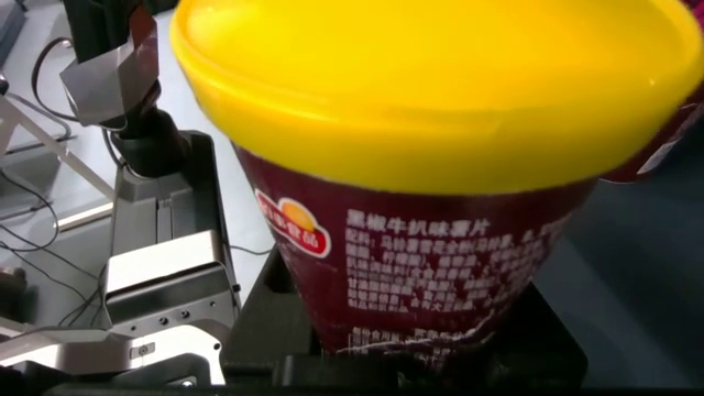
Distance of the point at (603, 202) from the lens (mm)?
276 mm
Does the point at (154, 121) sit beyond the 1100 mm mark from the camera? Yes or no?
no
is the camera less than 900 mm away from the point at (195, 157)
Yes or no?
yes
